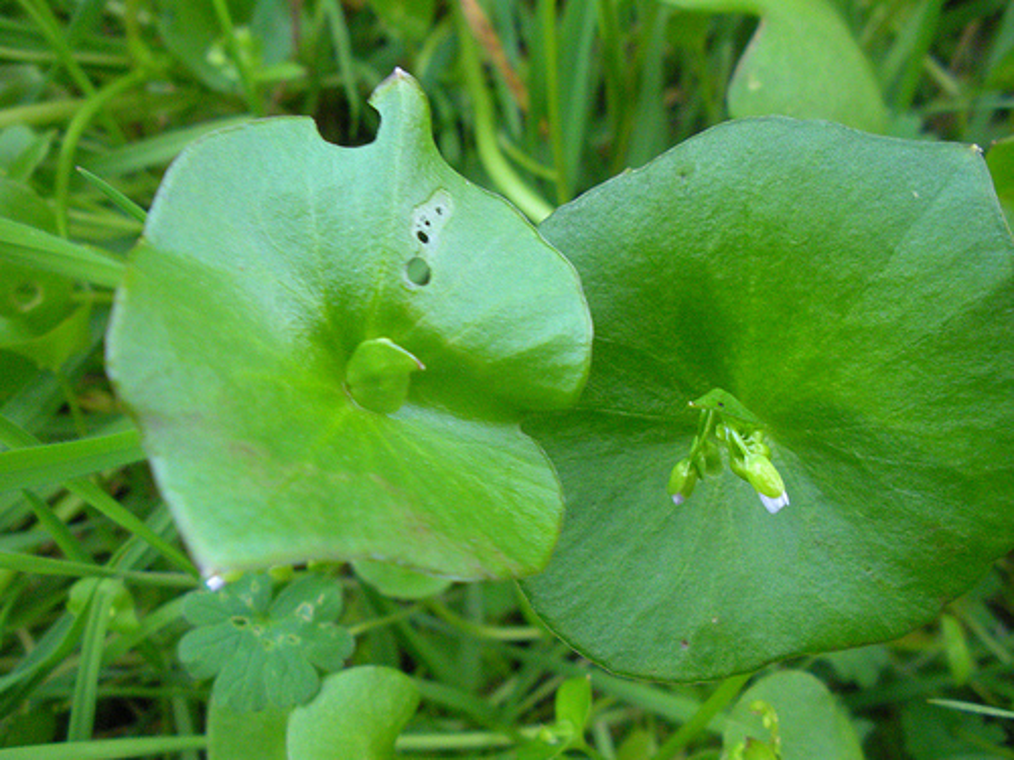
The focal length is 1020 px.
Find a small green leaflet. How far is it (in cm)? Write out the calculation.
Position in the image: (266, 641)
Endpoints: (181, 653), (343, 629)
Span in the image = sqrt((343 - 181)^2 + (653 - 629)^2) = 164 px
Real span: about 1.8 cm
Distance = focal length * real span / span in the image = 1020 * 1.8 / 164 = 11.2 cm
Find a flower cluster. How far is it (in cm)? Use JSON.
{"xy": [737, 452], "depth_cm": 9.1}
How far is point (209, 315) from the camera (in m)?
0.081
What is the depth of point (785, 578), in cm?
9.6
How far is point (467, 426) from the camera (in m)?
0.092
